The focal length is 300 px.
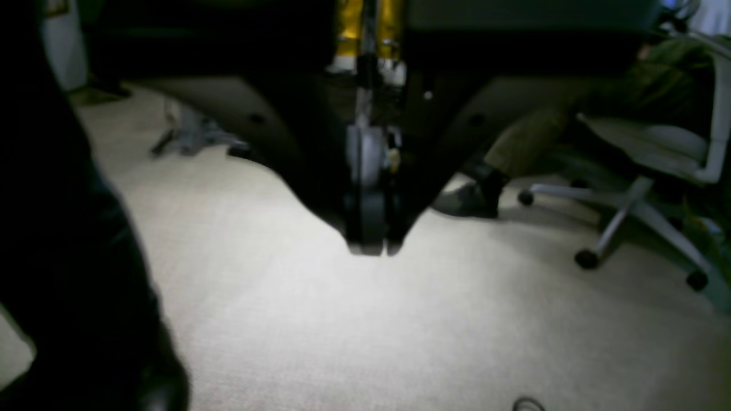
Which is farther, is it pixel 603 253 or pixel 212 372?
pixel 603 253

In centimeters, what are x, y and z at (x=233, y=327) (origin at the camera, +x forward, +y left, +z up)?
(75.8, 32.4, -30.2)

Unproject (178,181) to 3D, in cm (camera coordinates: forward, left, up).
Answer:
(126.0, 76.3, 9.9)

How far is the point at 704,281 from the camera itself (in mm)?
1016

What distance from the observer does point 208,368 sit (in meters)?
0.675

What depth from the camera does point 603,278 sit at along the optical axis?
1033mm

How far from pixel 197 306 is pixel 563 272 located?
3.696ft

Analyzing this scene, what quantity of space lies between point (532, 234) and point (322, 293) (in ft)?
2.745

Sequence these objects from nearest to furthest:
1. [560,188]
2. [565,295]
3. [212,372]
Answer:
[212,372] < [565,295] < [560,188]

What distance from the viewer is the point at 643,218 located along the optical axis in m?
1.210

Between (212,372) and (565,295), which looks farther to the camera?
(565,295)

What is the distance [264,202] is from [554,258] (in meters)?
1.085

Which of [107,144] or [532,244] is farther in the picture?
[107,144]

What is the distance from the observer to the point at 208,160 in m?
1.422

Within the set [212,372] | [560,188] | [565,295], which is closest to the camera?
[212,372]

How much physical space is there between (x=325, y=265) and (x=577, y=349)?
0.716 metres

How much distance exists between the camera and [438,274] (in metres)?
0.964

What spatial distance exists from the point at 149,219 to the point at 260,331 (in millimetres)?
623

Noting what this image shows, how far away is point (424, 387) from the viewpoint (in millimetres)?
685

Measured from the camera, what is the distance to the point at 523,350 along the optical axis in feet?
2.583

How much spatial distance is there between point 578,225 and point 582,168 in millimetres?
538

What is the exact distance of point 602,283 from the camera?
1.008m

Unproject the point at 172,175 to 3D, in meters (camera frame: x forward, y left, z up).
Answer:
(1.289, 0.803, 0.125)
